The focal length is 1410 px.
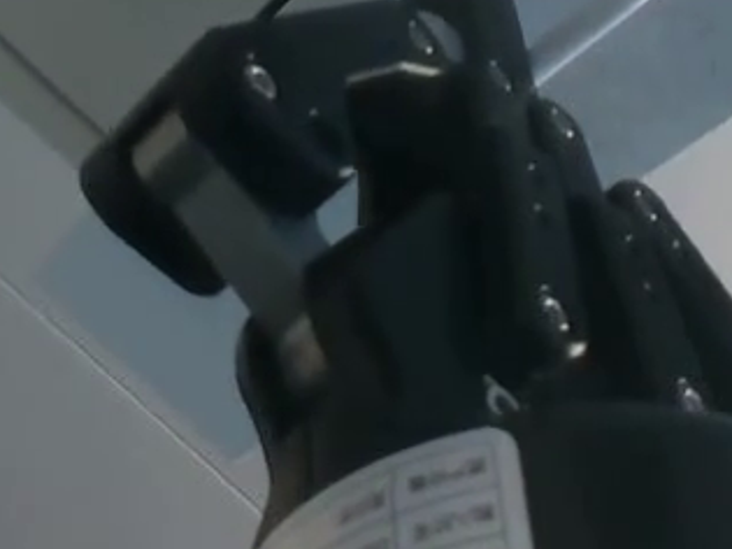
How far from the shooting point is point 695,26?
31.8 centimetres

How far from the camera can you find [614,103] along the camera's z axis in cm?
33.2

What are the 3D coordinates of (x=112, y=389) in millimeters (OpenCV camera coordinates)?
(-248, 113, 1375)

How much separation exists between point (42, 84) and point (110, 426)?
101.7 centimetres

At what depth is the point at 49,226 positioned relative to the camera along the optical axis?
1.333 meters

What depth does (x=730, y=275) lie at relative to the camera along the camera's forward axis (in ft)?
4.350

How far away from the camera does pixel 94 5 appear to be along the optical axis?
380 mm

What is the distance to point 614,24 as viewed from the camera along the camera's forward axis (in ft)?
1.063

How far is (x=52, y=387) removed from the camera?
1376 millimetres

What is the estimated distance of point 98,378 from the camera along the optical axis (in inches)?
54.03

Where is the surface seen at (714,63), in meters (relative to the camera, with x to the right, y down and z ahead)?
(0.077, -0.047, 0.321)

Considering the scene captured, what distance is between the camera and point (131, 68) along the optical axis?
0.386 m

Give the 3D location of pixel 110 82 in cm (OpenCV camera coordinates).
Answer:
(-7.2, -5.4, 39.2)
